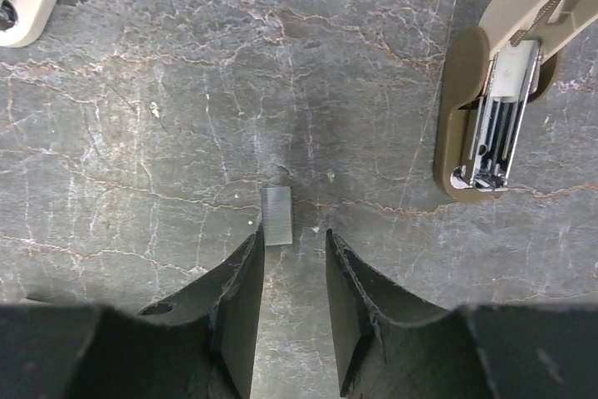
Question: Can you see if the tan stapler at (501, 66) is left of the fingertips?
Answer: no

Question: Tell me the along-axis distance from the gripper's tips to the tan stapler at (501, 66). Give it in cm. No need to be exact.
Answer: 3

